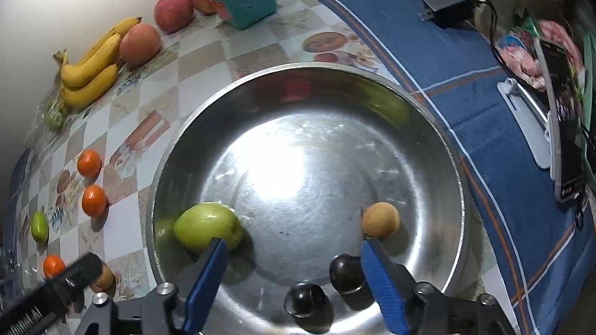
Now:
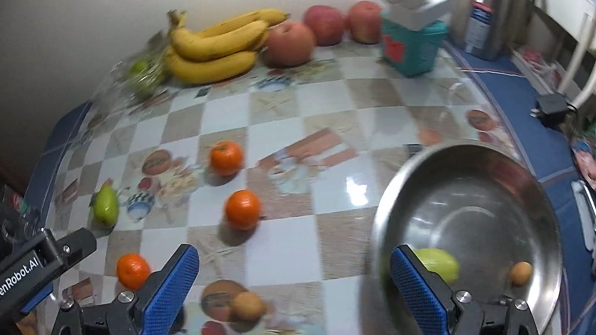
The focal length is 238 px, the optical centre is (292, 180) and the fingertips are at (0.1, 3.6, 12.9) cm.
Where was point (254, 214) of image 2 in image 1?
[100, 203]
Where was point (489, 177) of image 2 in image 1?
[320, 102]
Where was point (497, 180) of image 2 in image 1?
[334, 102]
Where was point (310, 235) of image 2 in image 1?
[135, 210]
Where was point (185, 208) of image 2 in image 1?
[76, 211]
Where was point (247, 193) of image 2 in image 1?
[92, 188]
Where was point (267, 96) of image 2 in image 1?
[121, 99]
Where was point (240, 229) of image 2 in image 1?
[95, 216]
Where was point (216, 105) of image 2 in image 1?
[92, 120]
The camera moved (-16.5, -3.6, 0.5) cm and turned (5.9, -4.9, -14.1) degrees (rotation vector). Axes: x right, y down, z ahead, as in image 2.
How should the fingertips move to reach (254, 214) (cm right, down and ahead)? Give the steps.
Same point in image 1: (100, 203)
Lens distortion: too large to triangulate
Estimated depth ~ 20.2 cm
Right of the camera = (x - centre x) * depth / focal length = (254 - 292) * 20.2 / 238 = -3.2 cm
Down from the camera = (y - centre y) * depth / focal length = (214 - 180) * 20.2 / 238 = 2.9 cm
From the fingertips = (right, down, depth) - fingertips = (-3.2, 2.9, 20.2) - (0.1, 3.6, 12.9) = (-3.3, -0.7, 7.3) cm
Is that point where the fingertips would close? no
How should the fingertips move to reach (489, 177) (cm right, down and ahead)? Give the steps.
Same point in image 1: (320, 102)
Lens distortion: too large to triangulate
Estimated depth ~ 19.6 cm
Right of the camera ~ 21.8 cm
Down from the camera ~ -0.3 cm
From the fingertips = (right, down, depth) - fingertips = (21.8, -0.3, 19.6) - (0.1, 3.6, 12.9) = (21.7, -3.9, 6.7) cm
Is that point where the fingertips would close? no
